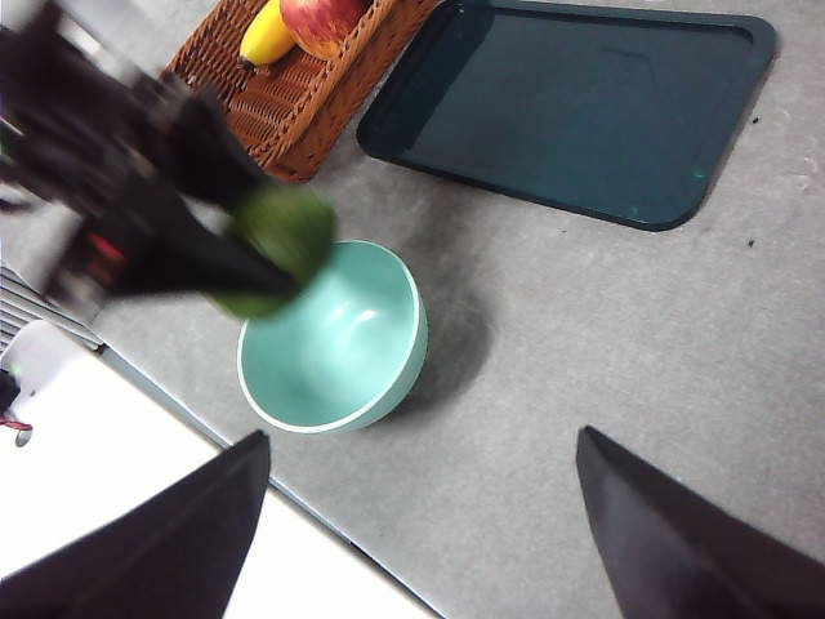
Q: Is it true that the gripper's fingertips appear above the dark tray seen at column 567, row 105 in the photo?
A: No
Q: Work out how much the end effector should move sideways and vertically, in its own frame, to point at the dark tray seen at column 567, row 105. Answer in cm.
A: Right: 10 centimeters, up: 6 centimeters
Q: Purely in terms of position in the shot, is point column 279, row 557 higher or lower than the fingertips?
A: Lower
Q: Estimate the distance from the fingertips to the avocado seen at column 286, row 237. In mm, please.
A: 163 millimeters
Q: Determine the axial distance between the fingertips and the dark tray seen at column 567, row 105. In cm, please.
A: 32 centimeters
